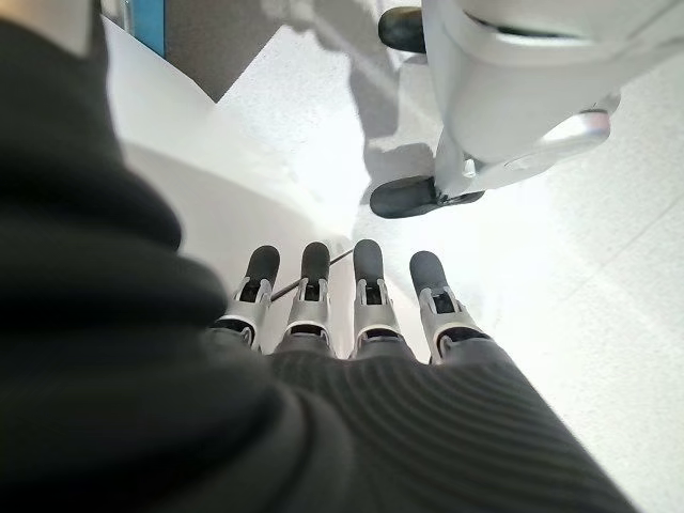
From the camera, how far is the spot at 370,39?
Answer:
Approximately 561mm.
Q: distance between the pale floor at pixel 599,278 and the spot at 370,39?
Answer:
Approximately 542mm.
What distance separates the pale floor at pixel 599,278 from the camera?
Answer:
Approximately 480mm.
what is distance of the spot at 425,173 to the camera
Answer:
Approximately 538mm.
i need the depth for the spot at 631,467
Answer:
Approximately 466mm.
